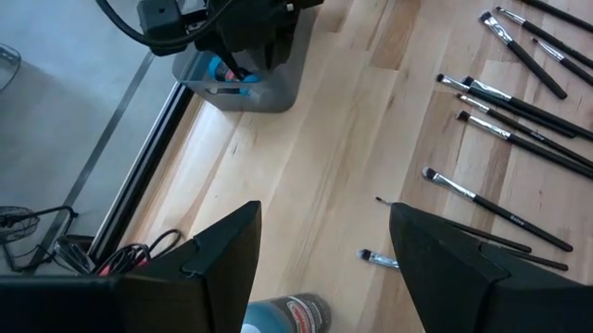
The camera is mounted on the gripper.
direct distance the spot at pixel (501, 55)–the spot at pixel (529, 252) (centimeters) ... 22
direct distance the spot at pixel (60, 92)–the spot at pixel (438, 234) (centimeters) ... 250
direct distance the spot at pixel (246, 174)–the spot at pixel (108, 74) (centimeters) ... 195
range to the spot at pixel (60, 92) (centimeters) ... 194
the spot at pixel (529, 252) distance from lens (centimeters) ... 27
